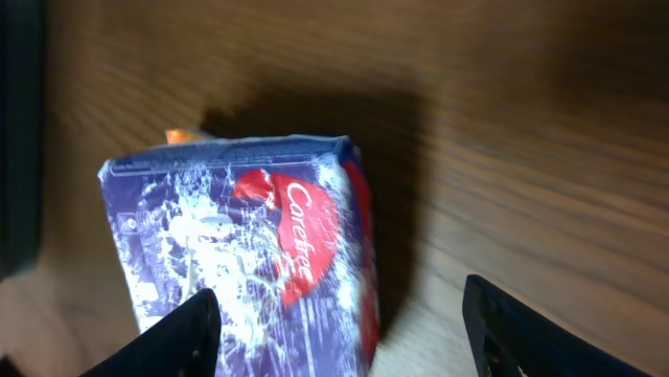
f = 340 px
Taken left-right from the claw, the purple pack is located 3.7 cm to the left.
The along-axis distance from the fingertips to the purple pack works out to 5.0 cm.
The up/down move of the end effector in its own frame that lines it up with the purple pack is 0.3 cm up.
